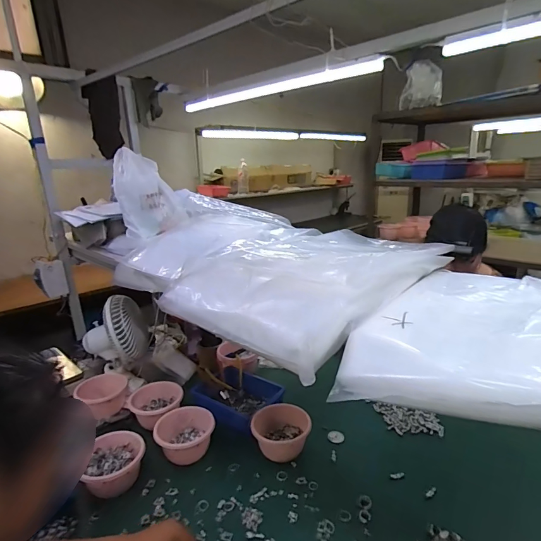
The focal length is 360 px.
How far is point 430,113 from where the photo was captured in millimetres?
1867

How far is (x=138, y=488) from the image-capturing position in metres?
0.81

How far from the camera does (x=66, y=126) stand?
2.49 meters

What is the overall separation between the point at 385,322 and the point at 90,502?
734mm

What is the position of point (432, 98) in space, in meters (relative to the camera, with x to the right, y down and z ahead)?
(0.808, -0.852, 1.835)

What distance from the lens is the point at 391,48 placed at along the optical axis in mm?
897

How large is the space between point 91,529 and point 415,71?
2251 mm

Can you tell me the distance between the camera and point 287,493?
2.617 feet

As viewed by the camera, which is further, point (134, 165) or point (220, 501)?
point (134, 165)

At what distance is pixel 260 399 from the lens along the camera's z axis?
1098 mm

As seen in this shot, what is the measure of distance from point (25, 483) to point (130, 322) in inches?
27.27

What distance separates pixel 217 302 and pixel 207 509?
483 mm

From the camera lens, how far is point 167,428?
927 mm

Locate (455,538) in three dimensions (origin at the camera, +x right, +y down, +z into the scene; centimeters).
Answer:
(34.5, 49.9, 66.4)

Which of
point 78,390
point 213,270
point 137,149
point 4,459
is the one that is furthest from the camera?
point 137,149

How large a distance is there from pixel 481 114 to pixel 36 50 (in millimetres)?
2565

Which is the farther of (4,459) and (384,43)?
(384,43)

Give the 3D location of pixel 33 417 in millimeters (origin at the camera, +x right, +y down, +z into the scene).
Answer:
(-256, 159, 390)

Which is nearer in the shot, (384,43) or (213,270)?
(213,270)

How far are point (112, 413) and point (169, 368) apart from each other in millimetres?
224

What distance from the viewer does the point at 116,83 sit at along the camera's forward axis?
128.4 cm

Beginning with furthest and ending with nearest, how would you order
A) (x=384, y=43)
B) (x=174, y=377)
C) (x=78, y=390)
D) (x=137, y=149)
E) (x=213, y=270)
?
(x=137, y=149), (x=174, y=377), (x=78, y=390), (x=384, y=43), (x=213, y=270)

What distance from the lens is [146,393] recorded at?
1043mm
